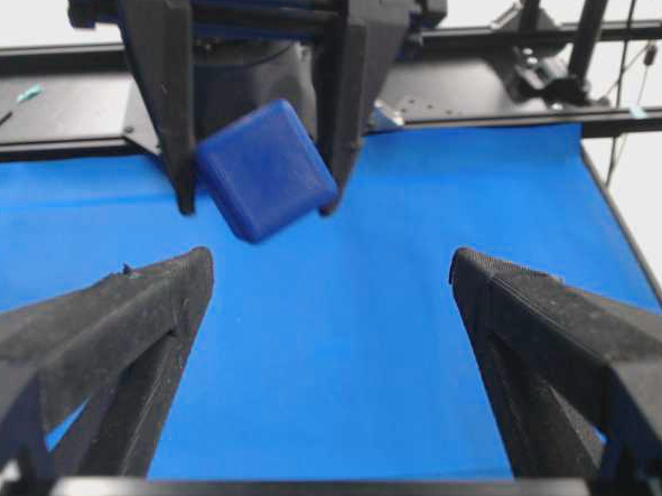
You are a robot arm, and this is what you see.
How far into the scene is the point at x=297, y=456, counting from the camera?
[A] 17.5 in [B] 34.3 in
=> A
Calculate the distance from the point at x=556, y=476 to the point at x=332, y=308.
[A] 16.0 in [B] 27.4 in
=> A
Range to the point at x=359, y=95?
[A] 9.7 in [B] 32.1 in [C] 5.3 in [D] 17.7 in
=> A
Determine the distance from the point at x=384, y=335 to the point at x=359, y=95.
[A] 11.3 in [B] 2.6 in [C] 1.3 in [D] 5.4 in
=> A
